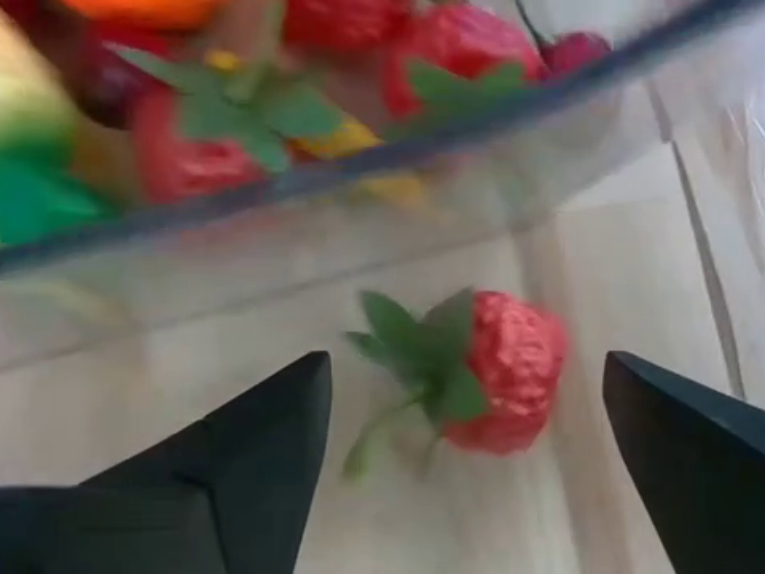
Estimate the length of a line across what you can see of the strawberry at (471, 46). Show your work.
Actual span ≈ 2.9 cm
Edges: (383, 71), (523, 32)
Span in pixels = √((523 − 383)² + (71 − 32)²) = 145 px
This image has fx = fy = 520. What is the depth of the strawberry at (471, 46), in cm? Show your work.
Depth = focal length × actual span ÷ span in pixels = 520 × 2.9 ÷ 145 = 10.4 cm
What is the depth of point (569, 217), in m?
0.13
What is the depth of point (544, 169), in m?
0.13
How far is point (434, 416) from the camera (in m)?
0.10
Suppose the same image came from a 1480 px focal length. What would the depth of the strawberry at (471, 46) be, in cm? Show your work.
Depth = focal length × actual span ÷ span in pixels = 1480 × 2.9 ÷ 145 = 29.6 cm
